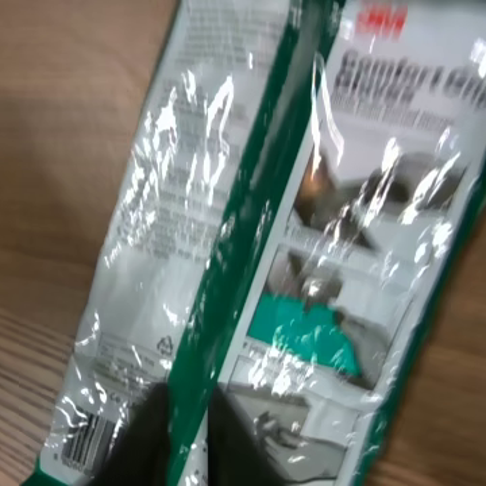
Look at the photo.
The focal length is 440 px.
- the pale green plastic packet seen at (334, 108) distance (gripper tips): 12.9 centimetres.
